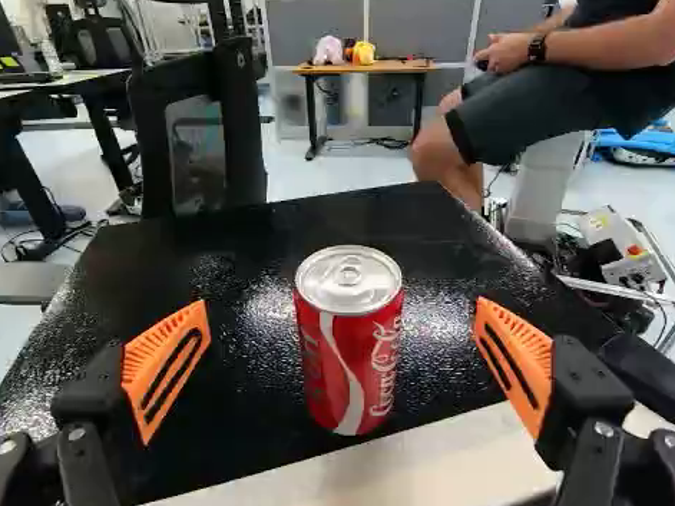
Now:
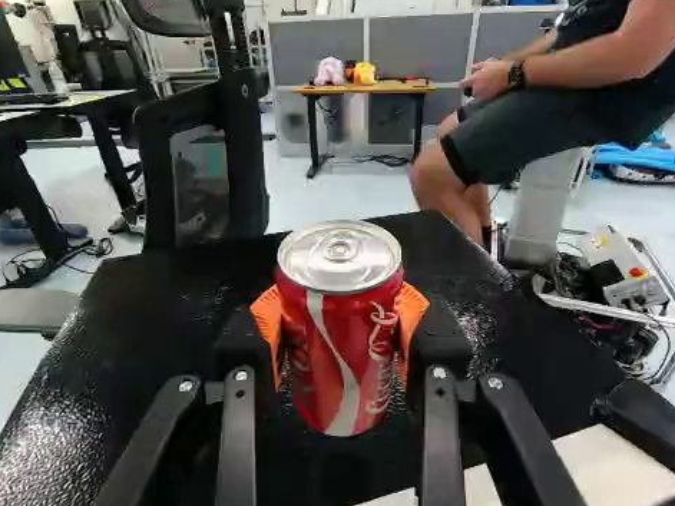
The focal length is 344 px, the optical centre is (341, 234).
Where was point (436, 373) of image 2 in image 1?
moved
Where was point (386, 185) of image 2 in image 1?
[385, 167]
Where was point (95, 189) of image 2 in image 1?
[92, 172]
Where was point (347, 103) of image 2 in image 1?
[346, 84]
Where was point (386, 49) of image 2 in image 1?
[385, 26]
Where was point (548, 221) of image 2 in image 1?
[547, 202]
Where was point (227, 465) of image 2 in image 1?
on the gripper
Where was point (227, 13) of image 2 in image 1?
out of view
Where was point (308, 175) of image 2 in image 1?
[307, 158]
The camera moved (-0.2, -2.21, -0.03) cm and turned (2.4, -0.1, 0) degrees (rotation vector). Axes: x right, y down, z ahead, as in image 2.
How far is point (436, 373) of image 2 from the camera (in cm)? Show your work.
In image 1: it moved, so can't triangulate
Depth ≈ 12.5 cm
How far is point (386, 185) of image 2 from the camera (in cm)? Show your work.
In image 1: (385, 167)
Lens distortion: small
Corrected for the turn = (385, 167) rotated by (-2.4, 0.1, 0) degrees = (385, 182)
Disparity in y = 182 - 185 = -3 px, too small to triangulate
Depth ≈ 278.9 cm
